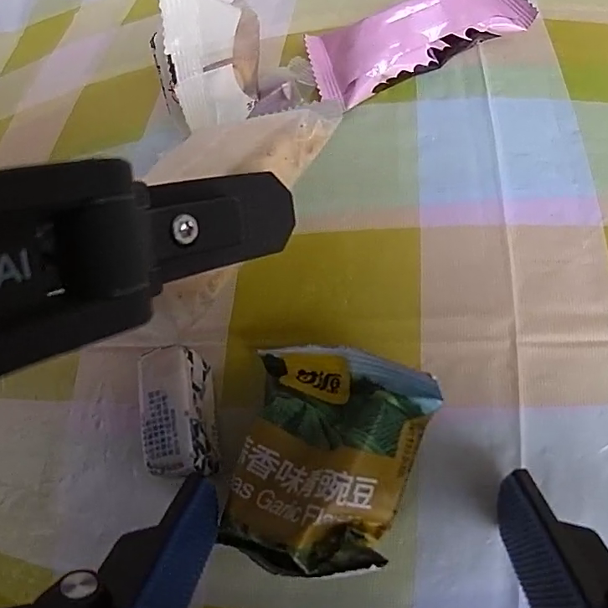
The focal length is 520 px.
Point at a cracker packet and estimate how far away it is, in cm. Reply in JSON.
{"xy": [262, 154], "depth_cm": 11.8}
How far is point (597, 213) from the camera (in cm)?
14.3
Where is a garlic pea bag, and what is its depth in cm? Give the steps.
Position in the image: (333, 464)
Opposite edges: (307, 575), (356, 350)
Apparent size = sqrt((356 - 307)**2 + (575 - 350)**2) = 230 px
Actual size ~ 4.9 cm
Depth = focal length * actual size / apparent size = 520 * 4.9 / 230 = 11.1 cm
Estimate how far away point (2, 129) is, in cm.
22.6
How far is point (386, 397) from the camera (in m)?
0.106
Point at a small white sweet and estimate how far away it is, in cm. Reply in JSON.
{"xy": [176, 424], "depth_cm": 12.1}
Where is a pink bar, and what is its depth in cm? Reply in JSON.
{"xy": [417, 41], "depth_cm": 15.6}
